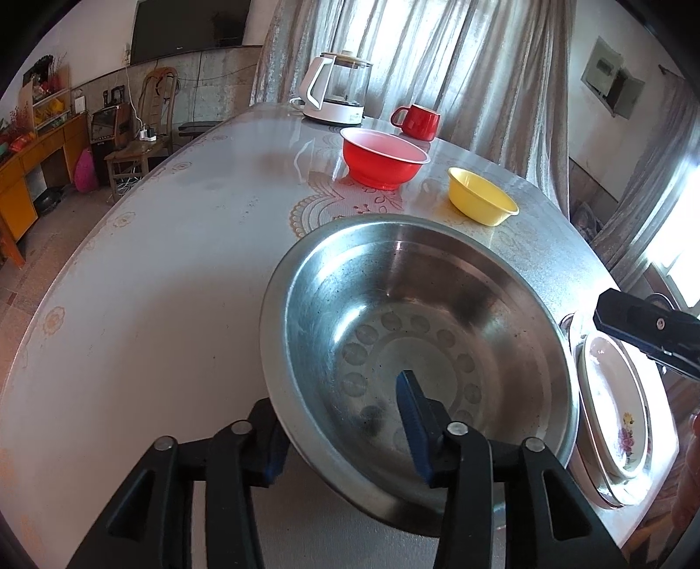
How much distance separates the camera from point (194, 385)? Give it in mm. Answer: 120 millimetres.
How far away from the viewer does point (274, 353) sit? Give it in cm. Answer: 8.7 centimetres.
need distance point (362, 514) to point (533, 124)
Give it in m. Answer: 2.019 metres.
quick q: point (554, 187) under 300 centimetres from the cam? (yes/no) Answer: Yes.
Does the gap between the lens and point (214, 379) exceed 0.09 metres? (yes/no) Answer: Yes.
